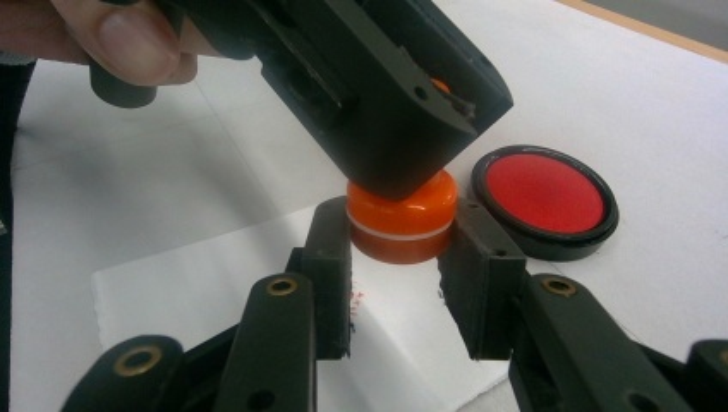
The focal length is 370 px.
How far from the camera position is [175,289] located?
0.486 ft

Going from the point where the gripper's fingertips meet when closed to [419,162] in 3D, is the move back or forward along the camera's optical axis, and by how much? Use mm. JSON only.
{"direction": "back", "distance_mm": 45}

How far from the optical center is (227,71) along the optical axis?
0.885 feet

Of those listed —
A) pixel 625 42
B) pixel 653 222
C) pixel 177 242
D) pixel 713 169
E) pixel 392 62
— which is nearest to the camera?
pixel 392 62

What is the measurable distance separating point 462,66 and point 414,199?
31 millimetres

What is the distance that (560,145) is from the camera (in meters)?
0.227

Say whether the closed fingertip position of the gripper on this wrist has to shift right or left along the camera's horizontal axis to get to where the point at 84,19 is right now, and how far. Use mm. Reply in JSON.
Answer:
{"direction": "left", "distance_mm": 65}

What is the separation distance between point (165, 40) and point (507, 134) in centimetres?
20.2

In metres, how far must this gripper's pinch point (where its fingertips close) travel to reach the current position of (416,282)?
0.052

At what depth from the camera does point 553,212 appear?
17.0 centimetres

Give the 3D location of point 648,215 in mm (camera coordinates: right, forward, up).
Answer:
(145, 188, -5)

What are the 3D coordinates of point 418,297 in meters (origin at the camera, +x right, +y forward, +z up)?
(0.022, 0.151, -0.037)

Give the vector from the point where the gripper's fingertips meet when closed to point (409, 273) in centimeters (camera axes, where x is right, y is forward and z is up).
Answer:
(1.1, 4.6, -2.2)

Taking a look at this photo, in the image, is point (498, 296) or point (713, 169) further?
point (713, 169)

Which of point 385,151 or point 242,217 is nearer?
point 385,151

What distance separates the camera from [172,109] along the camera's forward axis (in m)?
0.235

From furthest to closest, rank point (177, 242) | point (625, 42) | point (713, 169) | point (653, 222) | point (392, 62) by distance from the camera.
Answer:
point (625, 42) > point (713, 169) > point (653, 222) > point (177, 242) > point (392, 62)

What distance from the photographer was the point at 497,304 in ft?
0.218

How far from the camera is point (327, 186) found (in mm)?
193

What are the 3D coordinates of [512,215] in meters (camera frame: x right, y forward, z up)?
(0.067, 0.167, -0.004)

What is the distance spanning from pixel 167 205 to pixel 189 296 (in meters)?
0.055

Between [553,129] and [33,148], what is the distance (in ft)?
0.998

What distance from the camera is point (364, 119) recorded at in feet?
0.214

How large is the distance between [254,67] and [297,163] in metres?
0.115

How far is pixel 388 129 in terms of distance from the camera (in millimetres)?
64

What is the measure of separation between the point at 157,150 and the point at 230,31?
0.164 meters

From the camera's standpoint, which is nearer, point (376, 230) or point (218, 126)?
point (376, 230)
